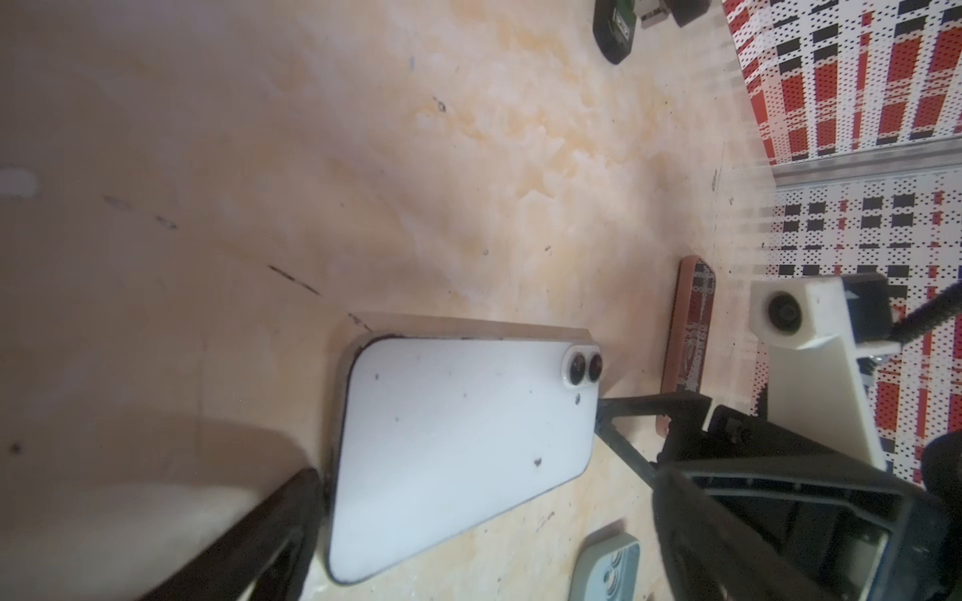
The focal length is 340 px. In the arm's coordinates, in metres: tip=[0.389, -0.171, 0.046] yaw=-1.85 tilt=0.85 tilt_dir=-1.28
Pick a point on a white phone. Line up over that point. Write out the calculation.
White phone: at (469, 426)
Where the gripper would land: (423, 453)
Offset right in the image ≈ 0.020 m
Offset up in the image ≈ 0.003 m
Image right, in the arm's axes = (cos(yaw), sin(yaw)) = (cos(-1.85), sin(-1.85)) = (-0.276, -0.961)
Image up, in the arm's axes = (-sin(yaw), cos(yaw)) = (0.961, -0.276)
Move = offset right · image right + offset up · image up = 0.020 · (-0.276, -0.961) + 0.003 · (0.961, -0.276) = (-0.003, -0.020) m
Target = tip + move = (0.389, -0.171) + (-0.003, -0.020) = (0.386, -0.191) m
Length of the move = √((-0.003)² + (-0.020)²) = 0.02022 m
Lined up to begin with (within 0.02 m)? 0.02022 ≥ 0.02, so no
